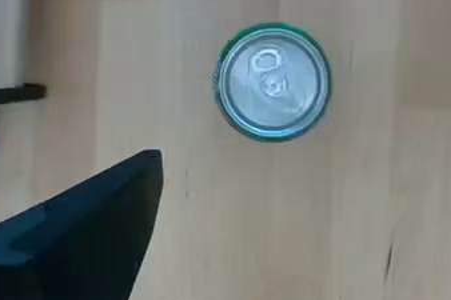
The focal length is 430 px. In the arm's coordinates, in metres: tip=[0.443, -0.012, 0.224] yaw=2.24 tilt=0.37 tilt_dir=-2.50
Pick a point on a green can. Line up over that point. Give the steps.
Green can: pixel (274, 82)
Going straight down, the gripper lands at: (283, 135)
Error right in the picture ≈ -0.005 m
Error up in the picture ≈ 0.027 m
Picture right, in the arm's axes = (cos(yaw), sin(yaw)) = (cos(2.24), sin(2.24)) = (-0.620, 0.784)
Picture up, in the arm's axes = (-sin(yaw), cos(yaw)) = (-0.784, -0.620)
Move = error right * picture right + error up * picture up = -0.005 * (-0.620, 0.784) + 0.027 * (-0.784, -0.620) = (-0.018, -0.021) m
Target = tip + move = (0.443, -0.012) + (-0.018, -0.021) = (0.425, -0.033) m
Length of the move = sqrt((-0.018)^2 + (-0.021)^2) = 0.028 m
Lined up to begin with (within 0.02 m)? 0.028 >= 0.02, so no
